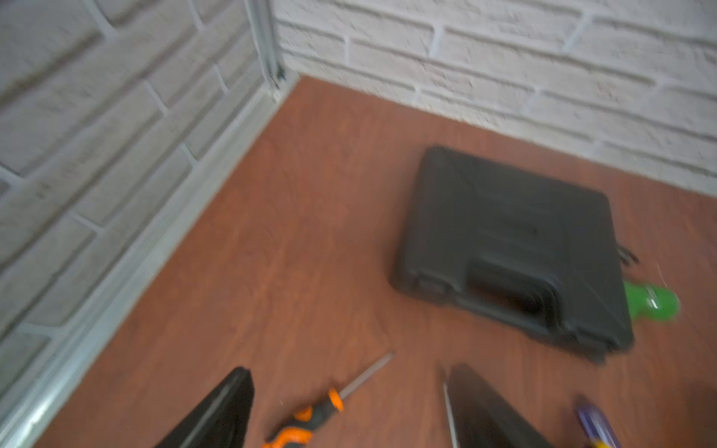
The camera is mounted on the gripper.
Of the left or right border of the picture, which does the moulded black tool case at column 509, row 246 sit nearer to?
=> right
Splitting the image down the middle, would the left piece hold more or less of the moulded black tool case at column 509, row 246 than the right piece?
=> less
